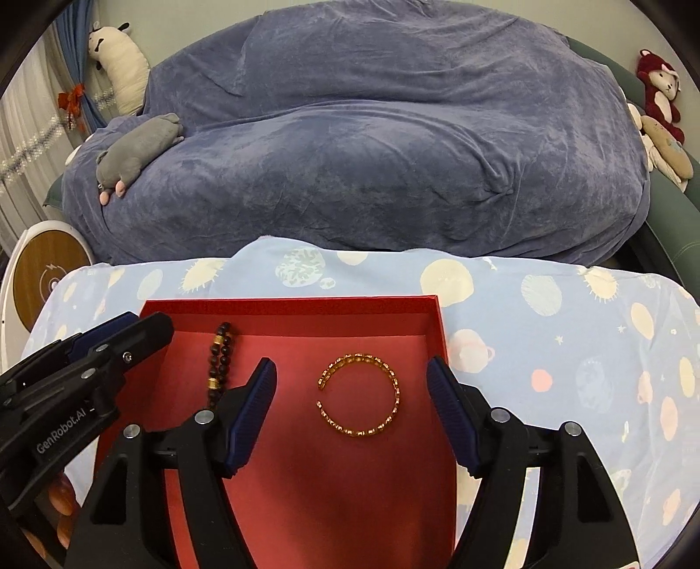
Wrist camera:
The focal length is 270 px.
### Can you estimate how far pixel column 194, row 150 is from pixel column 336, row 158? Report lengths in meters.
It's about 0.546m.

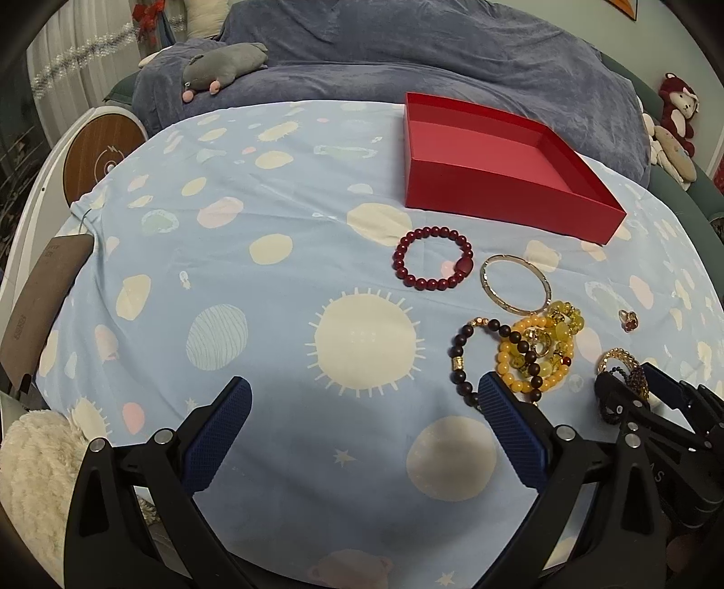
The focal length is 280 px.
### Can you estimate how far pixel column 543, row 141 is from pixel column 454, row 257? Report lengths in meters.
It's about 0.344m.

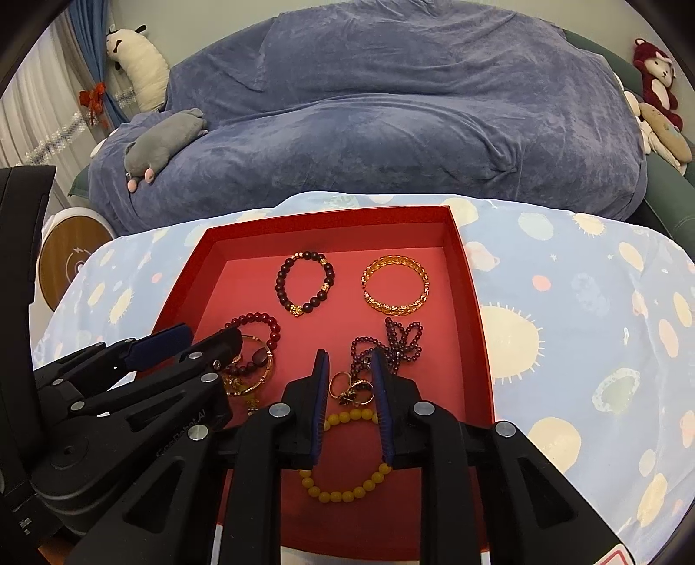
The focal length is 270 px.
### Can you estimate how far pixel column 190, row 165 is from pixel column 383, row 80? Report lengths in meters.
It's about 0.752m.

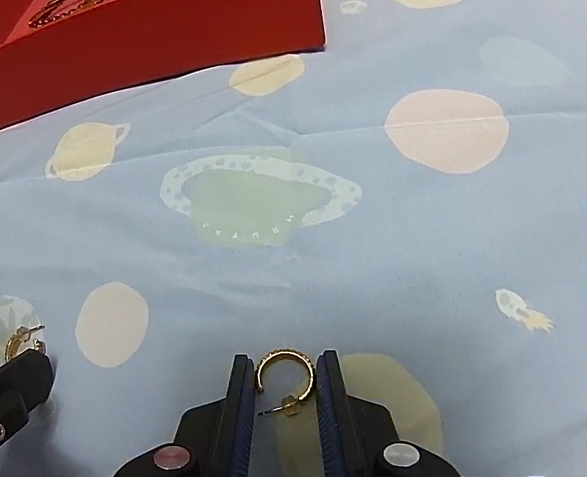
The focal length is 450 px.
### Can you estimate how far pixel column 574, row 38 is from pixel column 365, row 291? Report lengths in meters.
It's about 0.175m.

